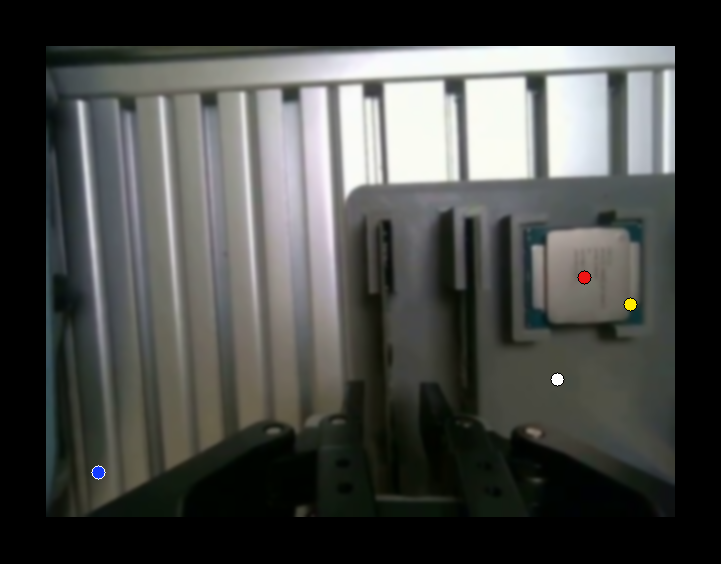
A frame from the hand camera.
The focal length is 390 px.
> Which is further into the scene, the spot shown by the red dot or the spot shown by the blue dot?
The spot shown by the blue dot.
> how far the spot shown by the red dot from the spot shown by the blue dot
About 0.259 m.
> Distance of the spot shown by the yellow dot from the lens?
About 0.173 m.
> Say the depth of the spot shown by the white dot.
About 0.188 m.
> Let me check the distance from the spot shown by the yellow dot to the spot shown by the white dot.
About 0.048 m.
